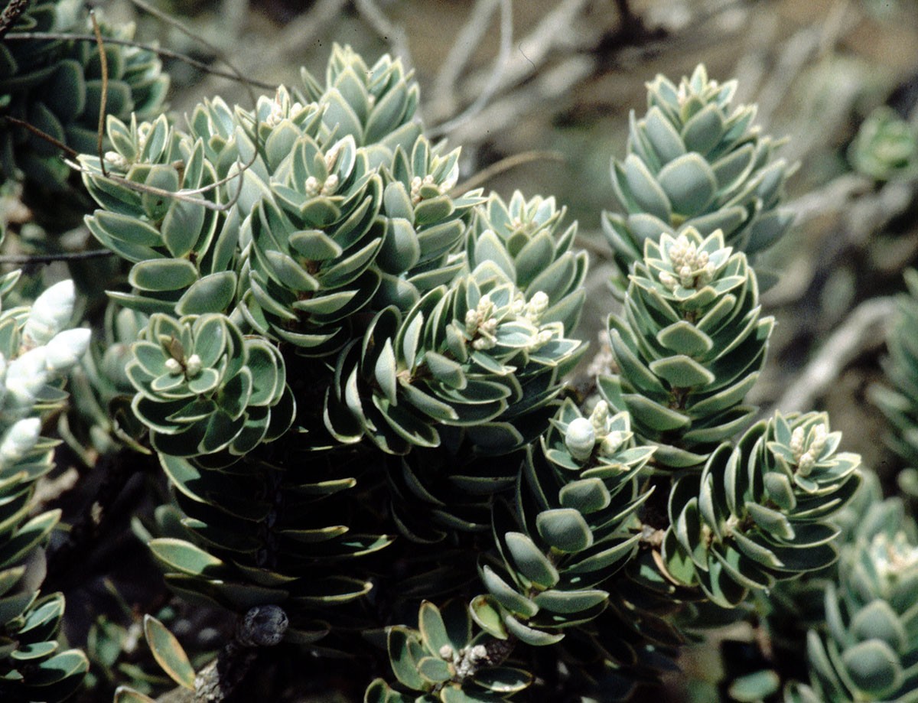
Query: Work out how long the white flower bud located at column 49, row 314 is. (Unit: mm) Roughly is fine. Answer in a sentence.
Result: The true length of the white flower bud located at column 49, row 314, not its pixel size, is 16 mm.
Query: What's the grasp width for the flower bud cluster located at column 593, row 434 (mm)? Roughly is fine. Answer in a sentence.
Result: The flower bud cluster located at column 593, row 434 has a width of 10 mm.
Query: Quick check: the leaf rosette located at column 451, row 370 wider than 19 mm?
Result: yes
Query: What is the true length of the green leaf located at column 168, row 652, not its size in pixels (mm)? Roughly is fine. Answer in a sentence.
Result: Measured along its longest side, the green leaf located at column 168, row 652 is about 20 mm.
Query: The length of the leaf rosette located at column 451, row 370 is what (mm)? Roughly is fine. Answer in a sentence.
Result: Measured along its longest side, the leaf rosette located at column 451, row 370 is about 55 mm.
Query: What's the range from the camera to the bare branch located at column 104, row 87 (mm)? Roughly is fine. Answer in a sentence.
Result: The bare branch located at column 104, row 87 sits 312 mm from the camera.
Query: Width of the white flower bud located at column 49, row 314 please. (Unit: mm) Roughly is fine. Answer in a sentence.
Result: Measured across, the white flower bud located at column 49, row 314 comes to 8 mm.
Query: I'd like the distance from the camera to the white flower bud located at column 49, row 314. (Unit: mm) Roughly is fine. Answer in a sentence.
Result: The white flower bud located at column 49, row 314 has a depth from the camera of 277 mm.
